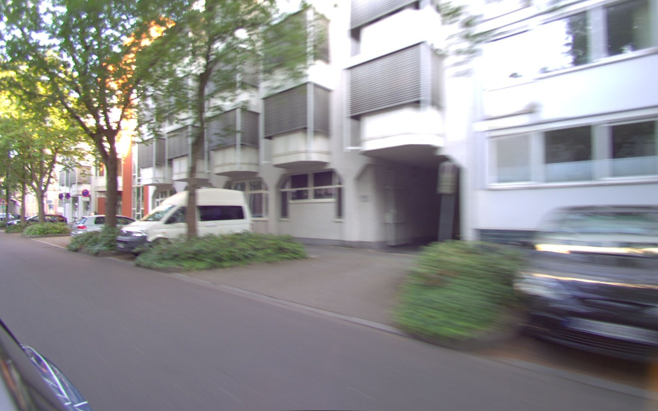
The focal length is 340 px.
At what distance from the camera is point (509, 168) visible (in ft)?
31.6

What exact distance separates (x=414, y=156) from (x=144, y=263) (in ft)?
31.2

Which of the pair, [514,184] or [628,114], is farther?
[514,184]

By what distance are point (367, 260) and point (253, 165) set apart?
886cm

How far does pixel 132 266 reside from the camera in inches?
400

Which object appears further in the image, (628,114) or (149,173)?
(149,173)

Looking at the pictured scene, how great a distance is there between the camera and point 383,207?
527 inches

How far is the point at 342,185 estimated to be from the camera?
45.4 feet

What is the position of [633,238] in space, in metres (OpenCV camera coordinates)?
(4.97, 0.53, 5.49)

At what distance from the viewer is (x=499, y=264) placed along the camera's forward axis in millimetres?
5727

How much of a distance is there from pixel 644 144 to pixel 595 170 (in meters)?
5.17

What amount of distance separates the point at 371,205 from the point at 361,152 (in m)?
2.17

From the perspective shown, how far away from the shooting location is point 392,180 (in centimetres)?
1355

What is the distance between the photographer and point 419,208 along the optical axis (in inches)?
618

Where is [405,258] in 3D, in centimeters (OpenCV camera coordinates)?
(252, 163, 1060)

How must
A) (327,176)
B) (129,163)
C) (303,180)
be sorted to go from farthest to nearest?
(129,163)
(303,180)
(327,176)

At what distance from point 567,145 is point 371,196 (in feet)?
24.3

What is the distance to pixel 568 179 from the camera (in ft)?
28.7

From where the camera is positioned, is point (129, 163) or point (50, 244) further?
point (129, 163)

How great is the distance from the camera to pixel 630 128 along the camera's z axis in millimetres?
10396

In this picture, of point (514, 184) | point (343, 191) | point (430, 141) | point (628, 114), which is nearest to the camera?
point (628, 114)

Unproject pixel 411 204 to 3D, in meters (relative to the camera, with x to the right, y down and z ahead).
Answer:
(3.87, 0.02, 15.06)

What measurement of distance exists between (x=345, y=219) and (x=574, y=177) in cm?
733
